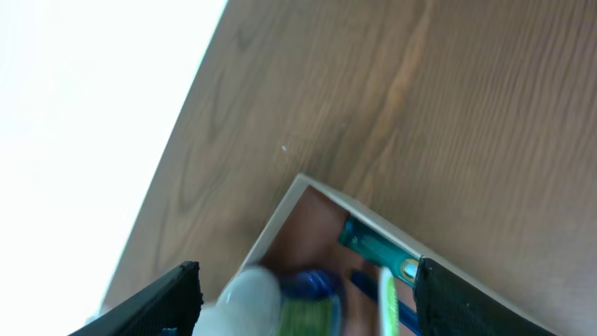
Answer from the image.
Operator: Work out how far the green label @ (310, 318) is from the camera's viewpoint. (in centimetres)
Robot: 22.4 cm
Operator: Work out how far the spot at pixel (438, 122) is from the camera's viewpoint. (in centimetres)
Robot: 24.7 cm
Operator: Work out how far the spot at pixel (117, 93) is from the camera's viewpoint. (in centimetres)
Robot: 39.9 cm
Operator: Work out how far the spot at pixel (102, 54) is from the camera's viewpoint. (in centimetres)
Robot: 37.6 cm
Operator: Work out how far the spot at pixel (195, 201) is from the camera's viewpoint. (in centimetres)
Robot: 38.9 cm
